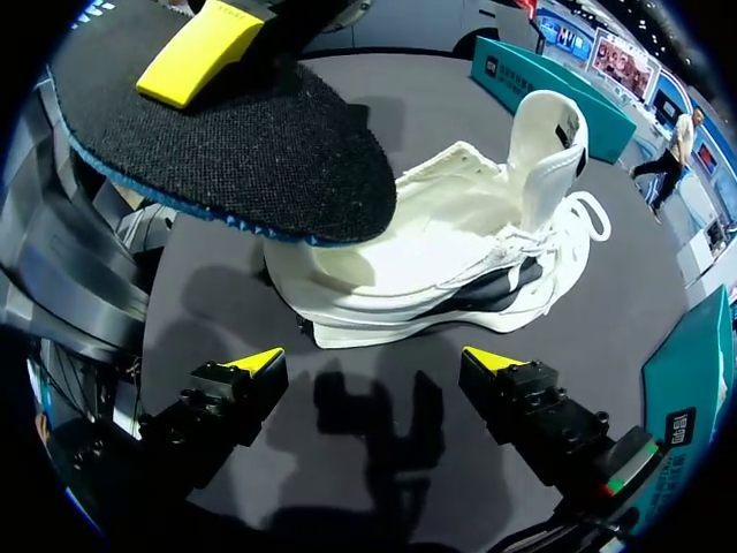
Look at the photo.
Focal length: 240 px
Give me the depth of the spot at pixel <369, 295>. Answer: 11.7 cm.
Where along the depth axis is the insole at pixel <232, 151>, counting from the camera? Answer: 5.3 cm.
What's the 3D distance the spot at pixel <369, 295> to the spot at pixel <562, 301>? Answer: 21.7 cm.
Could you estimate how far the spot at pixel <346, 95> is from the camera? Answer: 41.1 cm.
